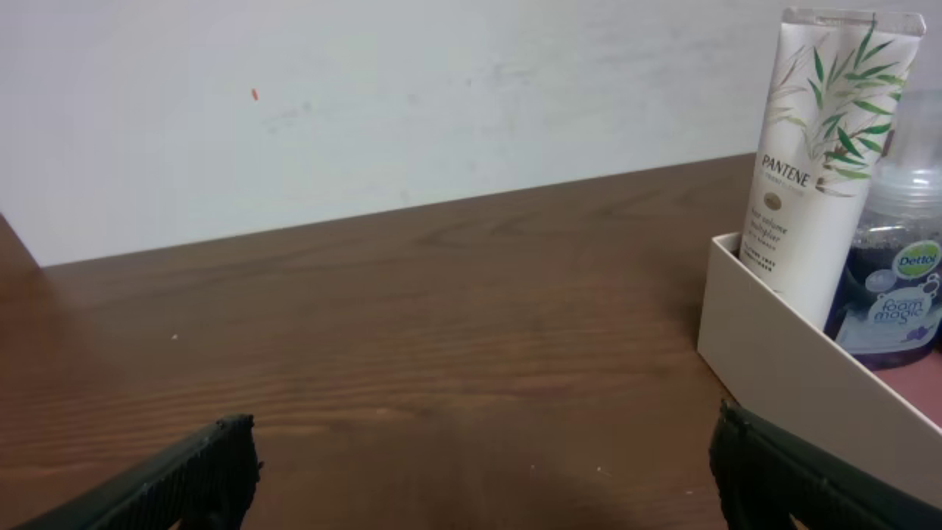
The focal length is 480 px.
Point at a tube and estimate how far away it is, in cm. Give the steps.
Position in the image: (817, 140)
Opposite edges: (762, 136), (872, 173)
Apparent span = √((872 - 762)² + (173 - 136)²) = 116 px
Physical span ≈ 5.2 cm
Depth = focal length · physical span / apparent span = 480 · 5.2 / 116 = 21.5 cm
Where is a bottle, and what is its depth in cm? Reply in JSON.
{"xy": [897, 265], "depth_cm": 25.7}
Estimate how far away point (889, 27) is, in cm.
18.2
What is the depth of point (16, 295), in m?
0.574
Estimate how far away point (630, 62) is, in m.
0.549
